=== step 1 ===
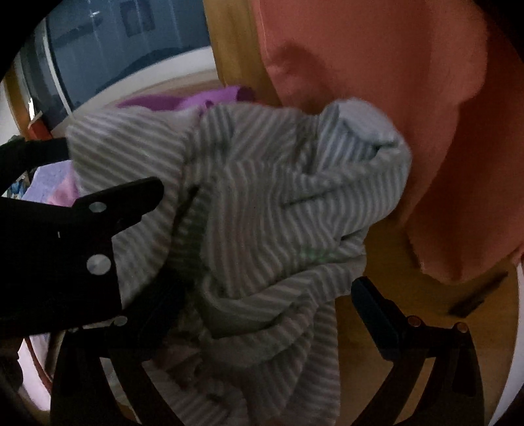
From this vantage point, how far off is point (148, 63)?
22.6 centimeters
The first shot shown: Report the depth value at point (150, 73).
24.2 centimeters
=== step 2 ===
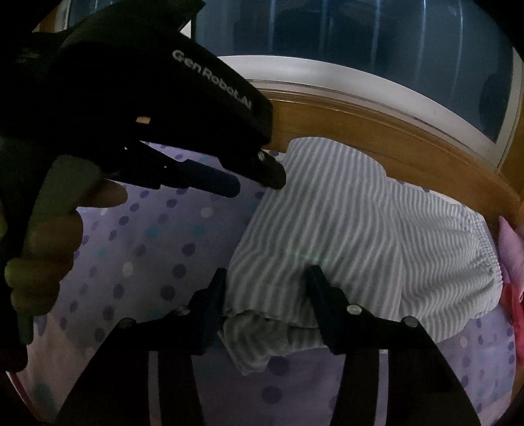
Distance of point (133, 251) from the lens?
15.4 centimeters
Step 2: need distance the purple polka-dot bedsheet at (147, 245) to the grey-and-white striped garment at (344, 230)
16.2 centimeters
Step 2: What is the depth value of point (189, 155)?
25.8 centimeters
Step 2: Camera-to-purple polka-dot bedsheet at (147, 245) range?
15.9 centimeters
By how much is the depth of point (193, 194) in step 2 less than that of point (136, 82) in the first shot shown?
4.7 centimeters
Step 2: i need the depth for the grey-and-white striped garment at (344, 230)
12.3 centimeters
